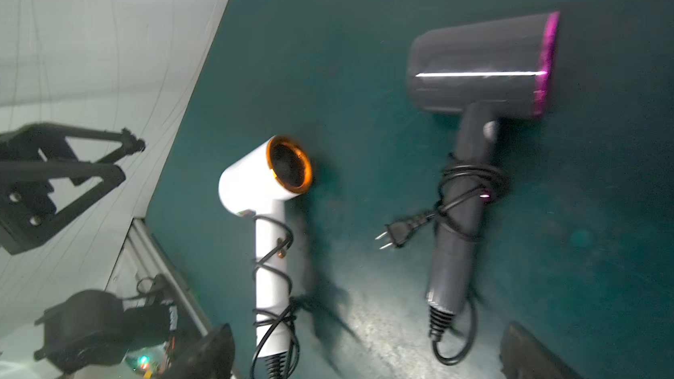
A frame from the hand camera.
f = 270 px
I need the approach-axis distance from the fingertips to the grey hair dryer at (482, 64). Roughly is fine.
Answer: The grey hair dryer at (482, 64) is 7 in ahead.
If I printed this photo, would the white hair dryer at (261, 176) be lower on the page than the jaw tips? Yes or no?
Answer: No.
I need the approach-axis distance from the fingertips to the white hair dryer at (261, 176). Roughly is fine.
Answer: The white hair dryer at (261, 176) is 9 in ahead.
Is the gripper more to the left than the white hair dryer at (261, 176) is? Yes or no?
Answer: no
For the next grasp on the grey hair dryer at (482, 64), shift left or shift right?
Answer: Right, I think.
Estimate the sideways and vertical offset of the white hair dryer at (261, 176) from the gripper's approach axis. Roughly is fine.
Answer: The in-plane displacement from the gripper axis to the white hair dryer at (261, 176) amounts to 5 in to the left and 2 in down.
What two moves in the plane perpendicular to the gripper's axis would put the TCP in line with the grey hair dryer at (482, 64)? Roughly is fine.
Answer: The in-plane displacement from the gripper axis to the grey hair dryer at (482, 64) amounts to 4 in to the right and 3 in up.
